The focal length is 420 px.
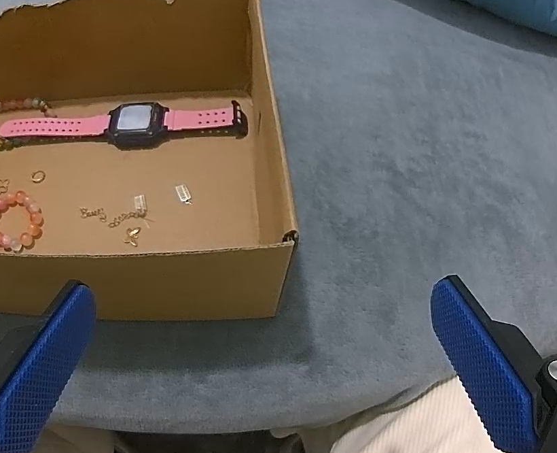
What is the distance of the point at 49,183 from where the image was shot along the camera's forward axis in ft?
0.98

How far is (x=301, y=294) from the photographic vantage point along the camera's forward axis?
0.27 meters

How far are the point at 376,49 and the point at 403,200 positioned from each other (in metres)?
0.18

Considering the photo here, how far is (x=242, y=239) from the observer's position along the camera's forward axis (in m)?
0.29

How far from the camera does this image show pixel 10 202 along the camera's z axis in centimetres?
28.3

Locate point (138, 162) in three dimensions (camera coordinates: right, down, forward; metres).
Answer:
(-0.110, -0.049, 0.314)

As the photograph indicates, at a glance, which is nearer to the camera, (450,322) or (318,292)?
(450,322)

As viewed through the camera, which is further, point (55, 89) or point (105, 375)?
point (55, 89)

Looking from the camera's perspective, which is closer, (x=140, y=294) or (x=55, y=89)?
(x=140, y=294)

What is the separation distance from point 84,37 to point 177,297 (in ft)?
0.74

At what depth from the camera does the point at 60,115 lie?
1.078 feet

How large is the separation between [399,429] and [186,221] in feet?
0.68

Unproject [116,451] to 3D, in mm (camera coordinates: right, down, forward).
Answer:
(-236, 346, 533)

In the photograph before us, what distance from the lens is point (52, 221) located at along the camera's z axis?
283 mm

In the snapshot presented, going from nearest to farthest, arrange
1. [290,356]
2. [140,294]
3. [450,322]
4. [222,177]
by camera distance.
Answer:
[450,322] → [140,294] → [290,356] → [222,177]

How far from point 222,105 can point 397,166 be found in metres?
0.15

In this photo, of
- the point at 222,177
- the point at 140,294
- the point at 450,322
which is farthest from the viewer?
the point at 222,177

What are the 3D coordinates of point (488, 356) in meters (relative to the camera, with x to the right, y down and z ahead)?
(0.045, 0.029, 0.080)

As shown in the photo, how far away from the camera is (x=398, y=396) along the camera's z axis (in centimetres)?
25.9

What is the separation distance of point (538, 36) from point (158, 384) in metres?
0.58

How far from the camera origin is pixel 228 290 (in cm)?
20.9

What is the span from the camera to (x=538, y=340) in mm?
265

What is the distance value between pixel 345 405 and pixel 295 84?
10.74 inches
